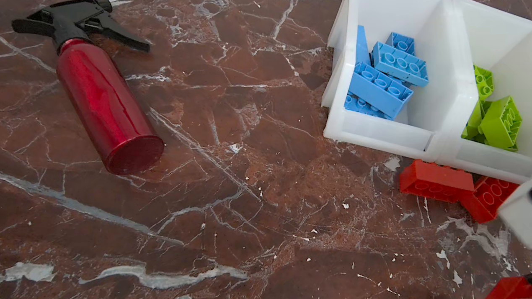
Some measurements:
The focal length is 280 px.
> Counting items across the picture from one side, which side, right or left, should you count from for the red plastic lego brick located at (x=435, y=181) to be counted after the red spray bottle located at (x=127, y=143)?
left
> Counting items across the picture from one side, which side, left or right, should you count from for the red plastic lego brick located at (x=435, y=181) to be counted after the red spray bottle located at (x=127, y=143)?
left
